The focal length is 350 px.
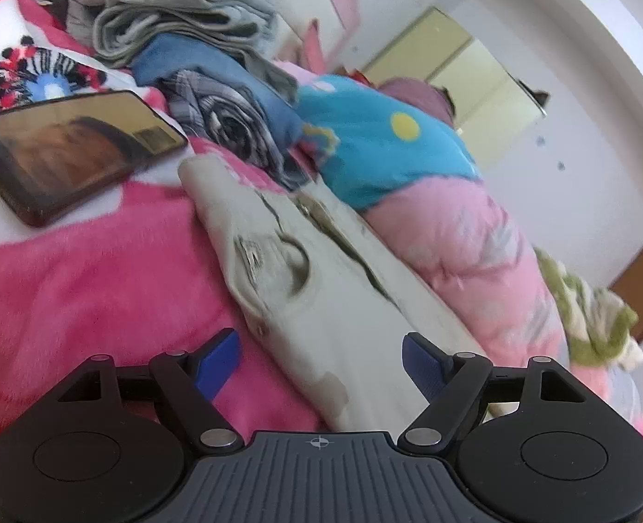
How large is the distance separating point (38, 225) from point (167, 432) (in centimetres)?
10.8

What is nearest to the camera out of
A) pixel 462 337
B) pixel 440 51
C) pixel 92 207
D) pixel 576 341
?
pixel 92 207

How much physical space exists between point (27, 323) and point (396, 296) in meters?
0.340

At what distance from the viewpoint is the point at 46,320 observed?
3.80 inches

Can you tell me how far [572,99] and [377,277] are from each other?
2975 millimetres

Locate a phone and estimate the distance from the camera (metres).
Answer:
[70, 150], 0.138 metres

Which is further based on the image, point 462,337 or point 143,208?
point 462,337

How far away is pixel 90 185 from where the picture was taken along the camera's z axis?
0.453 feet

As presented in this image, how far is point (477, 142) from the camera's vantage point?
205.3cm

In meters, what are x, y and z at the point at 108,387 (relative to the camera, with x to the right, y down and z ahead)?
(-0.056, 0.033, 0.074)

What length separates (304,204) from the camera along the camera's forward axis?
36.7 centimetres

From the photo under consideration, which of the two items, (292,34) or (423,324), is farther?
(292,34)

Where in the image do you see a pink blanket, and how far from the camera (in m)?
(89, 285), 0.115 m

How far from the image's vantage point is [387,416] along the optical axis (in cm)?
18.5

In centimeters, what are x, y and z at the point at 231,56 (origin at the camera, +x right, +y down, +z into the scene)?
(-9.2, -20.9, 30.2)

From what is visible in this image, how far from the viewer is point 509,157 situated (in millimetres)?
2355

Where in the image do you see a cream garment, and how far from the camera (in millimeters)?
(320, 285), 233 millimeters

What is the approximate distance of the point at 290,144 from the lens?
1.247ft

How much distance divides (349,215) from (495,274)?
30.1 cm

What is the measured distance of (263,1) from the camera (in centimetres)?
32.6
